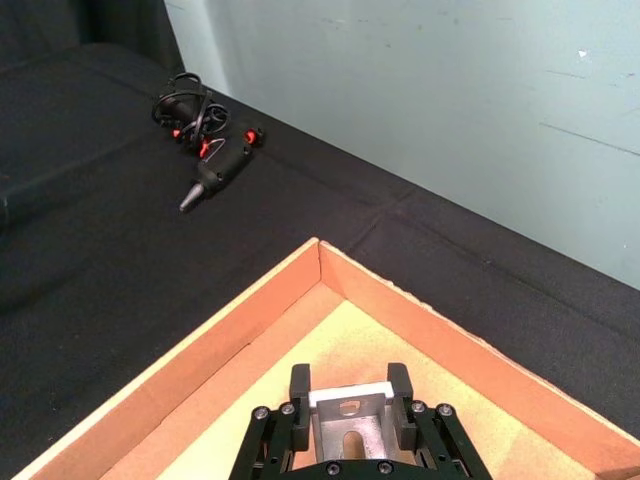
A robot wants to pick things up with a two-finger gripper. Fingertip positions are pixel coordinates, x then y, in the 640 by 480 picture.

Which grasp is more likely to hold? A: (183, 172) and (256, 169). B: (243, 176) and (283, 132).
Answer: A

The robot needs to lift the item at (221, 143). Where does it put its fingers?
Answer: [[189, 152], [237, 112]]

